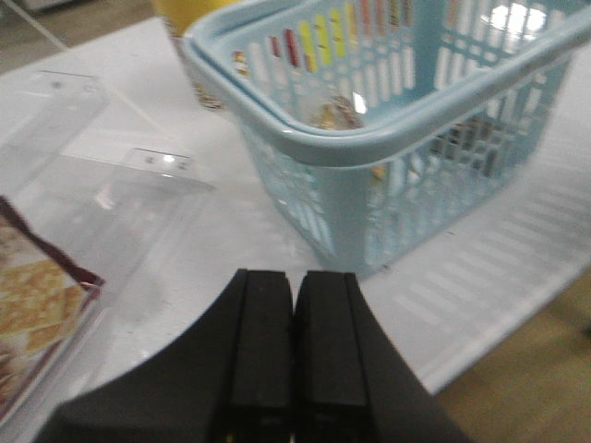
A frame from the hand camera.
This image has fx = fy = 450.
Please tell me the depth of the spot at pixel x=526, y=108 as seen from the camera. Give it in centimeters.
39.6 centimeters

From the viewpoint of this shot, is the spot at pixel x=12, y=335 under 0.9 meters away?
Yes

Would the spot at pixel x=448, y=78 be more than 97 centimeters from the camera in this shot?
No

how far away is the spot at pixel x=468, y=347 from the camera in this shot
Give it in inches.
13.9 inches

